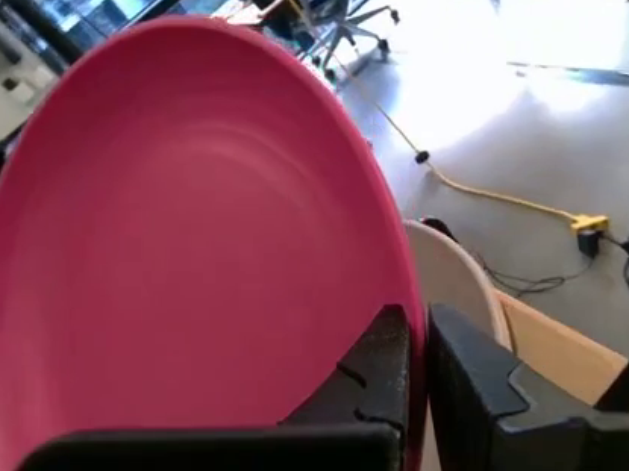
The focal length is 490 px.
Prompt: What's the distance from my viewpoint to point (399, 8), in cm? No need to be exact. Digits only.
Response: 349

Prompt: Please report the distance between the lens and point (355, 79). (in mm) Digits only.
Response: 3154

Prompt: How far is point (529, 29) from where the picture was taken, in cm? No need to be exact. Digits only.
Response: 237

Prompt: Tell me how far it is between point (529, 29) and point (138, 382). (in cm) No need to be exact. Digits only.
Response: 271

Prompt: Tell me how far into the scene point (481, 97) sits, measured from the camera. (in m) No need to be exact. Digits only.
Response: 2.24

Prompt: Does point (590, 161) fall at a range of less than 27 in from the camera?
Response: no

